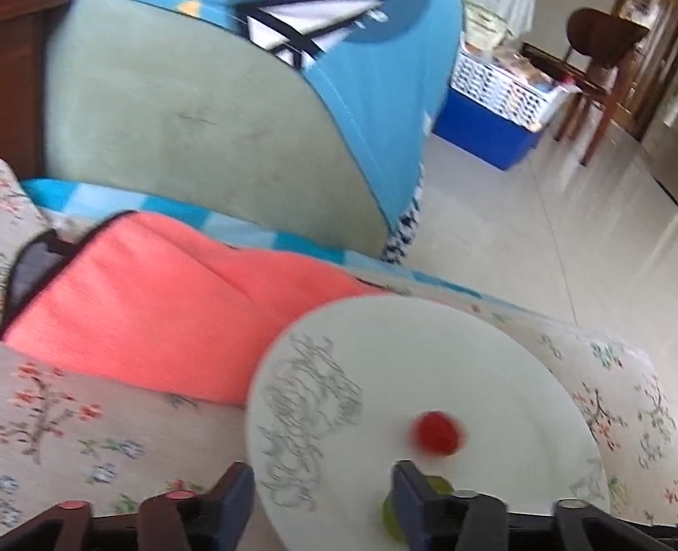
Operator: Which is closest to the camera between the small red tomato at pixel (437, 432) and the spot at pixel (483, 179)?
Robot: Should be the small red tomato at pixel (437, 432).
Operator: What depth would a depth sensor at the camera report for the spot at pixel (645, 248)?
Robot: Depth: 65.3 inches.
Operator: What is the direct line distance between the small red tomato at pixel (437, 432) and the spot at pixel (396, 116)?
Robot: Estimated: 8.4 inches.
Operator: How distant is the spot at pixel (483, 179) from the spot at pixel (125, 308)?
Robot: 58.3 inches
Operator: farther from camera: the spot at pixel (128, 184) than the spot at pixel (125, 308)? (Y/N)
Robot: Y
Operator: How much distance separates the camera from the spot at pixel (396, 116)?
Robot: Its depth is about 13.2 inches.
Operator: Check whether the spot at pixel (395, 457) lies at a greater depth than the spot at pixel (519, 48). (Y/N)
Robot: N
